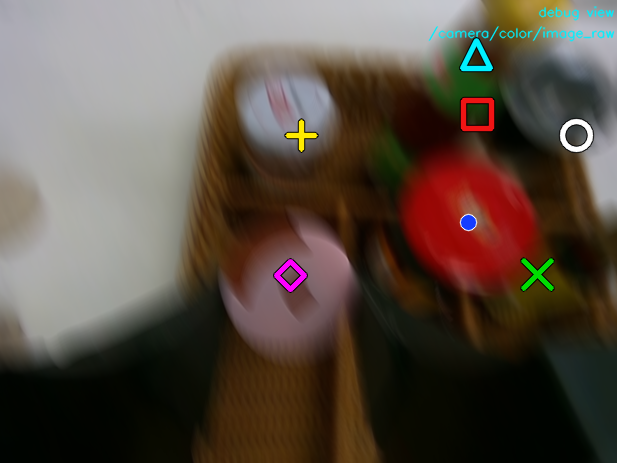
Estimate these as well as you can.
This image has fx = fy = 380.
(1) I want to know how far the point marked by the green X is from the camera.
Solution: about 22.9 centimeters
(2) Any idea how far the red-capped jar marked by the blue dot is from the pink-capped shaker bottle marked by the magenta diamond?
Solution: about 9.8 centimeters
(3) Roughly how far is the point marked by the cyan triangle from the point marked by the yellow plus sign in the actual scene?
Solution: about 10.4 centimeters
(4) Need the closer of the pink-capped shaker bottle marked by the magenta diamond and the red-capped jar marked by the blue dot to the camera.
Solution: the pink-capped shaker bottle
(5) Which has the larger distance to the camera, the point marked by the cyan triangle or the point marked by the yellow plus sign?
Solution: the point marked by the yellow plus sign
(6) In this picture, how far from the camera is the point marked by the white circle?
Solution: about 20.7 centimeters
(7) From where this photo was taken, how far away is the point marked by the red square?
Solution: about 20.8 centimeters
